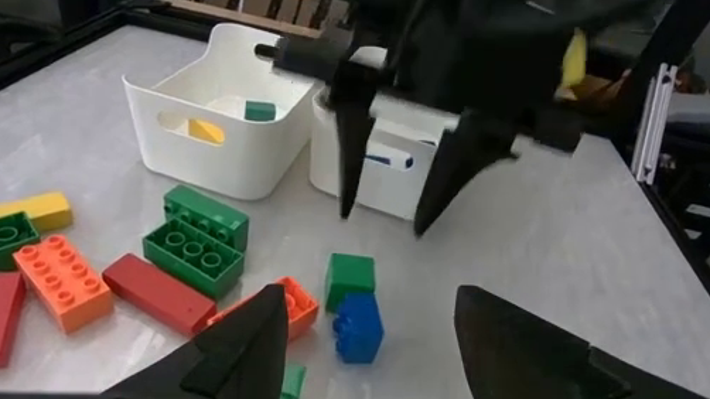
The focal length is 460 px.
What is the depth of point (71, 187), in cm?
37.8
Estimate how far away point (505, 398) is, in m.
0.081
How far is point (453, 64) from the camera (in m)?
0.204
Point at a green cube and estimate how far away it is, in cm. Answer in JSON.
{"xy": [7, 232], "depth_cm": 30.4}
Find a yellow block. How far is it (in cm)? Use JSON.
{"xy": [48, 210], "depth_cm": 33.0}
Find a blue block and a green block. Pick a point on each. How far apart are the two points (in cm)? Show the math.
Blue block: pixel (357, 323), depth ≈ 27.8 cm
Green block: pixel (183, 251), depth ≈ 31.3 cm
Offset in the image plane ≈ 12.3 cm
Depth offset = 31.3 - 27.8 = 3.5 cm
Distance = √(offset in the image plane² + depth offset²) = √(12.3² + 3.5²) = 12.8 cm
